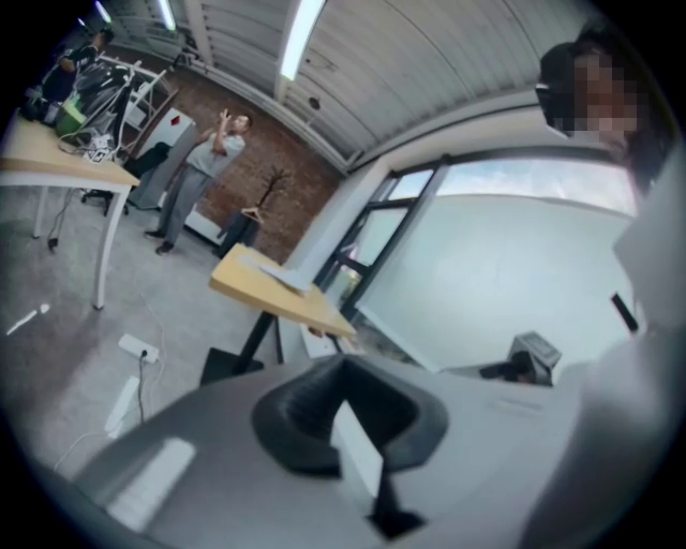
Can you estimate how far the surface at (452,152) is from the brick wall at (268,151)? 2.69m
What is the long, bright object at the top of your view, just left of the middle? It is a ceiling light.
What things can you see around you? I can see wooden-topped tables, people, a brick wall, large windows, ceiling lights, power strips and a tangle of cables.
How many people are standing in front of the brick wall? One person is standing in front of the brick wall.
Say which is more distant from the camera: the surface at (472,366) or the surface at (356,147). the surface at (356,147)
